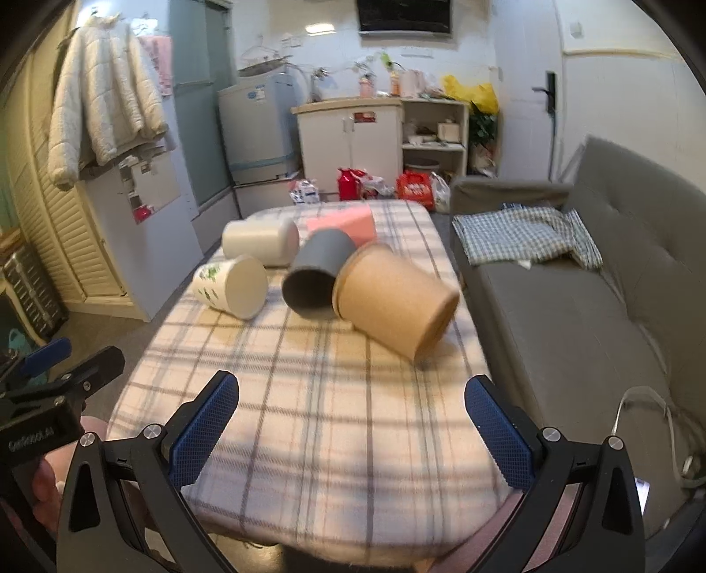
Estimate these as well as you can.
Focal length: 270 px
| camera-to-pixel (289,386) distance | 0.8 feet |
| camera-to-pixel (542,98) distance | 3.0 feet |
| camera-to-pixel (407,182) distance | 5.6 feet |
